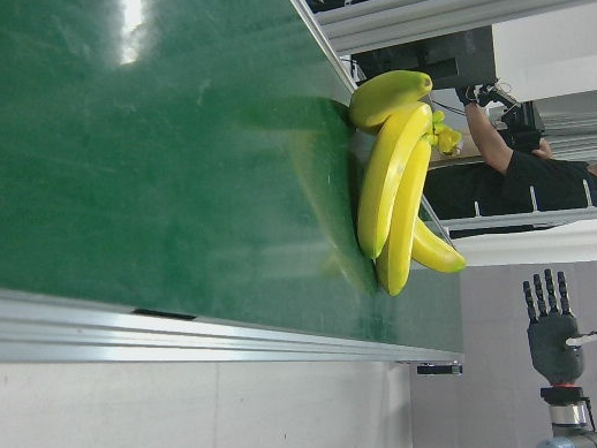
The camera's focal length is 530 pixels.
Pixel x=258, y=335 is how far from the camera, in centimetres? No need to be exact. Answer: About 31 cm.
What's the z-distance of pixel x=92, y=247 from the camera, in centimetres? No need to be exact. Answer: About 19 cm.
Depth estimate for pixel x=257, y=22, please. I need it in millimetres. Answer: About 342 mm.
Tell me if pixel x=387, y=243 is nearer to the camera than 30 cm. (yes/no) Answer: No.
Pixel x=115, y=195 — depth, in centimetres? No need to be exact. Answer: About 20 cm.
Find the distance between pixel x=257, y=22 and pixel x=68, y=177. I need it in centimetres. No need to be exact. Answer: About 20 cm.
